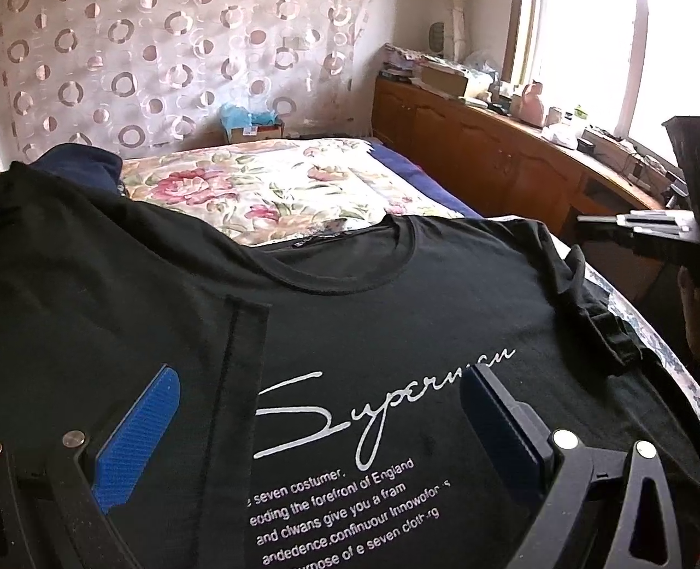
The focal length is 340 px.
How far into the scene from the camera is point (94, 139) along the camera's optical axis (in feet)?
4.253

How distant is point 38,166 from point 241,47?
1772 millimetres

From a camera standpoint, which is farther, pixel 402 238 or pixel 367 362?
pixel 402 238

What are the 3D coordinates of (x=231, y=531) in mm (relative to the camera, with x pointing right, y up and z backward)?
(-51, -115, -119)

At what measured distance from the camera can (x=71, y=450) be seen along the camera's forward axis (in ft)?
0.177

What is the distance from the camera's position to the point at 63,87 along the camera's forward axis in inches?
40.04

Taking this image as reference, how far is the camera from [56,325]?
4.22 inches

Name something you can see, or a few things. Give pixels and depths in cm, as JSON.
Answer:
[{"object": "black T-shirt", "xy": [381, 323], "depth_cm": 24.0}, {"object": "bed", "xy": [305, 181], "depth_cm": 102.7}, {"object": "box", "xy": [253, 123], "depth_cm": 162.1}]

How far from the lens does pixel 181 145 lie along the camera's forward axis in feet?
5.257

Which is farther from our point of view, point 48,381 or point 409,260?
point 409,260

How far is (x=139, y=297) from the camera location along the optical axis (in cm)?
15.9

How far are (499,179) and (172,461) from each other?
5.193ft

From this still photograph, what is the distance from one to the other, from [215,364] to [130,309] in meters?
0.057

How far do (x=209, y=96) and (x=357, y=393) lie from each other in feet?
6.135

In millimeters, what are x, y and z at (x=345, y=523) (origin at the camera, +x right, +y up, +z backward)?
(1, -115, -134)

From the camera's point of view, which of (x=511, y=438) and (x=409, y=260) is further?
(x=409, y=260)

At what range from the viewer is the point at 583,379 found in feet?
0.725

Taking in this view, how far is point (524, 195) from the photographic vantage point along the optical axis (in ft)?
4.276
